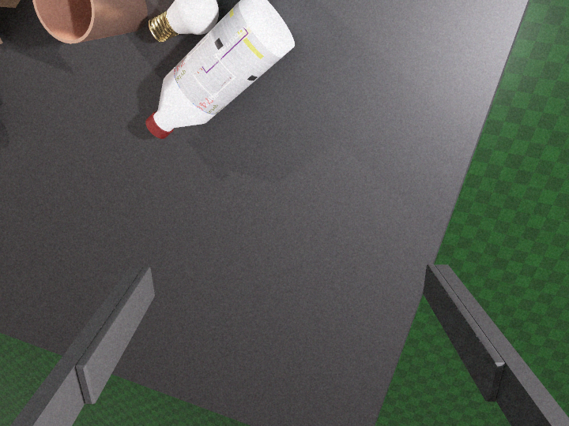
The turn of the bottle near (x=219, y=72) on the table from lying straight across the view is 38 degrees.
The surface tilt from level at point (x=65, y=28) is 84 degrees.
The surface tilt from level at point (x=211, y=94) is 35 degrees.
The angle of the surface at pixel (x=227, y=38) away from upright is 74 degrees.
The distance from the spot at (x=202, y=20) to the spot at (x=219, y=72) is 6.0 cm.
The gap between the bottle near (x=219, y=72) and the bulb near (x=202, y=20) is 0.6 cm.
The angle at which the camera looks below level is 61 degrees.
